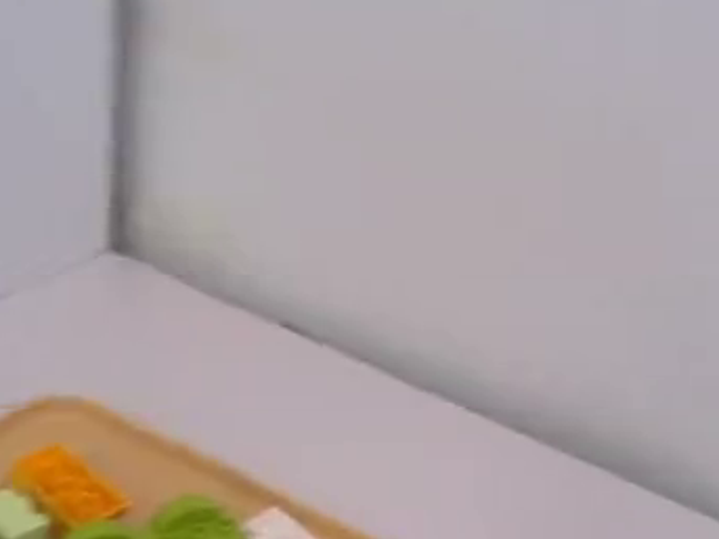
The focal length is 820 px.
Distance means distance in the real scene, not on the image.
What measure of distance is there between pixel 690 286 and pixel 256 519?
1.016 feet

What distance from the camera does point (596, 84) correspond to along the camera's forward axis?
0.515 meters

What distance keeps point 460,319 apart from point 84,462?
283 mm

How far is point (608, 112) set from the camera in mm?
517

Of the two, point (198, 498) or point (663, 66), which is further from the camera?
point (663, 66)

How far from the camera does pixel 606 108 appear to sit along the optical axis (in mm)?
517

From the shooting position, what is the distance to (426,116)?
22.55 inches

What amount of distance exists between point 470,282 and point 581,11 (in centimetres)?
19.4

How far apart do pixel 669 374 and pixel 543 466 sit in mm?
106

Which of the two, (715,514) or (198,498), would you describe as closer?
(198,498)

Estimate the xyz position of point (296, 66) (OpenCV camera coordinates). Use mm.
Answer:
(-45, -145, 608)

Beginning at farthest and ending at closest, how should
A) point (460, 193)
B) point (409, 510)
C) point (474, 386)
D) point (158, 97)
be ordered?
point (158, 97) → point (474, 386) → point (460, 193) → point (409, 510)

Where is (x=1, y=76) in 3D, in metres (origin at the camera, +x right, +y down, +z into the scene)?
(-0.236, -0.126, 0.555)

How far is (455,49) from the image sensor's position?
55.0 centimetres

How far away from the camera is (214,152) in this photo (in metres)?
0.666

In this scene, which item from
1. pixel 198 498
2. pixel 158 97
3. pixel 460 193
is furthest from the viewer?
pixel 158 97

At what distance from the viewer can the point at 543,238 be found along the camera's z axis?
1.837ft

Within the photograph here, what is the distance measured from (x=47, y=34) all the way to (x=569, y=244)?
38.3cm

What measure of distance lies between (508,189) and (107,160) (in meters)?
0.327

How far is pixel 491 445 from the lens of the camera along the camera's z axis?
1.837 feet

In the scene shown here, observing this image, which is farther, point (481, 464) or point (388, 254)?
point (388, 254)

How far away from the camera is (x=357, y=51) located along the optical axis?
0.582m

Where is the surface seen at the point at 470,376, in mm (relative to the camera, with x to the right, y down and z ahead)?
(85, 82, 618)
